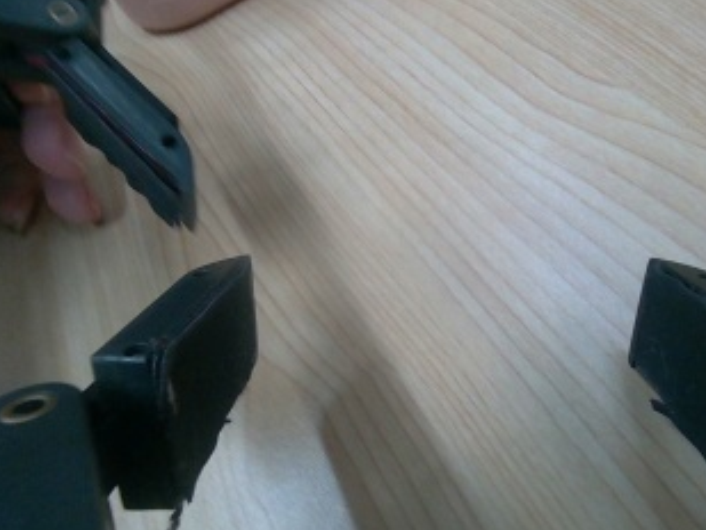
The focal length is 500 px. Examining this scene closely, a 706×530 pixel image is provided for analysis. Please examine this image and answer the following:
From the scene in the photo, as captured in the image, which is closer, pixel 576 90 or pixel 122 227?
pixel 576 90

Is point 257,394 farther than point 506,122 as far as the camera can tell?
No

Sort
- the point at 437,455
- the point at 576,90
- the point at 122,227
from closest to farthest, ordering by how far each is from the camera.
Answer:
the point at 437,455
the point at 576,90
the point at 122,227

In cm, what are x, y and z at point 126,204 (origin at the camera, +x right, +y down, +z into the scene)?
(-7.7, -2.1, 17.8)

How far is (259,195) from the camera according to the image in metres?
0.161

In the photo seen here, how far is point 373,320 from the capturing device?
4.94 inches

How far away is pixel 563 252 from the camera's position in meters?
0.119

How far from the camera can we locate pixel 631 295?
4.28 inches

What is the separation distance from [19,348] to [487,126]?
15.6cm

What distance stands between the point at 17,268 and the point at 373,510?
147mm

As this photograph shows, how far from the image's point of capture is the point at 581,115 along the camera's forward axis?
14.0 centimetres

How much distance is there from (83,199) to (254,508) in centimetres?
11.5

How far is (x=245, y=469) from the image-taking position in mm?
116

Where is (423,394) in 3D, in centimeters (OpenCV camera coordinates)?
(1.6, 2.9, 11.2)

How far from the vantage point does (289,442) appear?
116 millimetres

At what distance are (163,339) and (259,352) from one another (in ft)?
0.215

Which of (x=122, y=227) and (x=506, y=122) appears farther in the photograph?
(x=122, y=227)

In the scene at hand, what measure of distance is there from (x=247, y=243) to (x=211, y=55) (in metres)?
0.106

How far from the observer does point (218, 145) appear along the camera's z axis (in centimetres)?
18.1

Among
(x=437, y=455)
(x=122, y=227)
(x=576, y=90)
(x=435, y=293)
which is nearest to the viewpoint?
(x=437, y=455)

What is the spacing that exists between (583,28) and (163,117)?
0.136 meters

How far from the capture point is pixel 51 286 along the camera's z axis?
6.57 inches

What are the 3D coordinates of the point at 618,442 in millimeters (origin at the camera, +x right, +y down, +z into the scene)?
(53, 35, 95)
